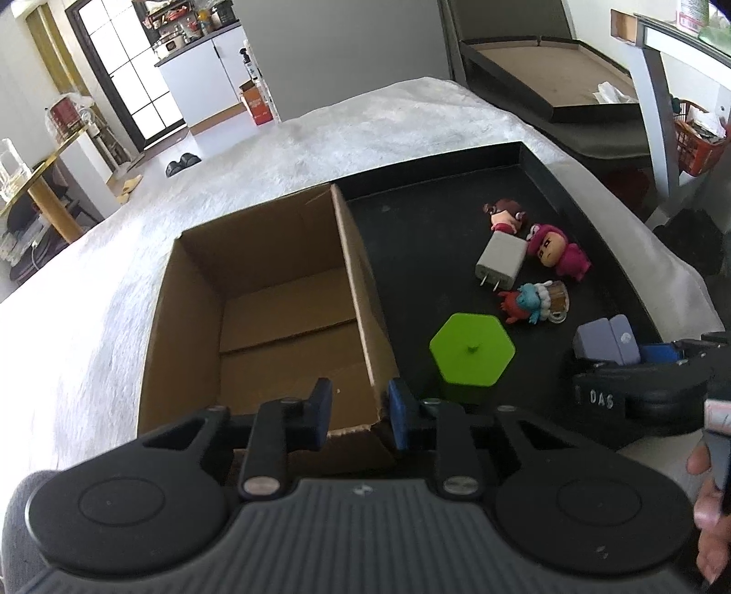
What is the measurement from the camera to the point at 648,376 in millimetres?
109

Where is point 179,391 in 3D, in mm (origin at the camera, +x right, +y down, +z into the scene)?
(-132, 62, 218)

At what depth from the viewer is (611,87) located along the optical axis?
426 millimetres

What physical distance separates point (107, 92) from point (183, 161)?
1.516 m

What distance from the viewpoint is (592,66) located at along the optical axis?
525 millimetres

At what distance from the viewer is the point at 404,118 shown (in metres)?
0.506

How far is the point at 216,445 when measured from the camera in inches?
3.02

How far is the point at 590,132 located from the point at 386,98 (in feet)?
1.258

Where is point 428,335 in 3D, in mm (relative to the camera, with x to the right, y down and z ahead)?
(54, 23, 264)

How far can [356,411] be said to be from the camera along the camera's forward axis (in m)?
0.235

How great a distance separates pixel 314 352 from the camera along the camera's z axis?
27.3 cm

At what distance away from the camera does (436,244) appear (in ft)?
1.039

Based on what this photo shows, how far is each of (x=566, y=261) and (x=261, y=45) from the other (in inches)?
58.53

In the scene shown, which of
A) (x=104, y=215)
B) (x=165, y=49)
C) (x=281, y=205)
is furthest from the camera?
(x=165, y=49)

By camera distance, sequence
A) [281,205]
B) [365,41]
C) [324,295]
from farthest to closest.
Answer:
[365,41] → [324,295] → [281,205]

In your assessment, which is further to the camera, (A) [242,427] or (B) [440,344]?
(B) [440,344]

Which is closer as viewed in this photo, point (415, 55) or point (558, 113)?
point (558, 113)

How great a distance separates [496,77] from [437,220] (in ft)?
1.492

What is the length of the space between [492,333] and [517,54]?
0.744 metres

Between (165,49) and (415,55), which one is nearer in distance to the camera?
(415,55)

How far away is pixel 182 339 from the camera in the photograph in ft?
0.794

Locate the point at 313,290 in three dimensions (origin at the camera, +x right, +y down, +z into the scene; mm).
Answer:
(-43, -14, 309)

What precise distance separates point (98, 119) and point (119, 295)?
290.8cm
